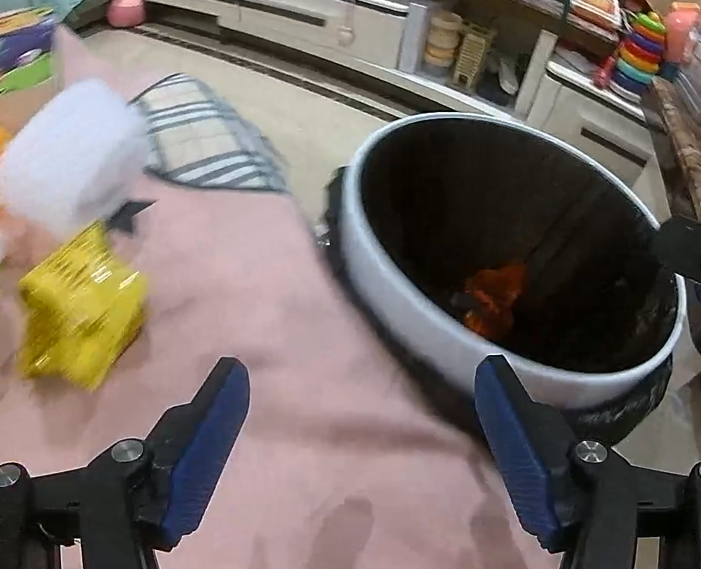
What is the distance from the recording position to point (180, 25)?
1.468m

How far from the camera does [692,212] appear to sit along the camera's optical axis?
16.06 inches

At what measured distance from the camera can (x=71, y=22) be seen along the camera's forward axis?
1279mm

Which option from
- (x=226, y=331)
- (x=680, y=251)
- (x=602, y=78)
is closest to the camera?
(x=680, y=251)

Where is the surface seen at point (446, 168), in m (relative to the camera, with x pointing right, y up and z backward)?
(0.066, 0.079, -0.297)

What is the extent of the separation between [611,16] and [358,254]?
1.153 meters

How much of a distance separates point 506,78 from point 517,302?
42.79 inches

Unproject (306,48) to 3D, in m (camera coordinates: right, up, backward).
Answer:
(-0.143, 0.739, -1.272)

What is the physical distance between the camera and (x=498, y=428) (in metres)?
0.099

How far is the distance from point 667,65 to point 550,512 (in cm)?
120.4

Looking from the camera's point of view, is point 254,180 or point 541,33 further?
point 541,33

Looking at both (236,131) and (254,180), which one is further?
(236,131)

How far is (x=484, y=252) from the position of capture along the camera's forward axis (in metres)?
0.340

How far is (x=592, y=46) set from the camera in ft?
2.972

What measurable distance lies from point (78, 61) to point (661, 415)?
93.4 centimetres

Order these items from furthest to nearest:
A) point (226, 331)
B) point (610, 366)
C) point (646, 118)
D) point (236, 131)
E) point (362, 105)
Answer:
point (362, 105) → point (646, 118) → point (236, 131) → point (610, 366) → point (226, 331)

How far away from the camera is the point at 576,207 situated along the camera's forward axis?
0.951 feet

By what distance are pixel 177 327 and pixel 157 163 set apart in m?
0.115

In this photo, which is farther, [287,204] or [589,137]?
[589,137]

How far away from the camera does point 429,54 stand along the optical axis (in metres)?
1.158

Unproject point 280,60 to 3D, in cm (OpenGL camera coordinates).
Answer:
(-23.8, 74.3, -135.9)

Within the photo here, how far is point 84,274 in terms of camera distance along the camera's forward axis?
143 mm

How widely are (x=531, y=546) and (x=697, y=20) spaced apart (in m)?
0.960
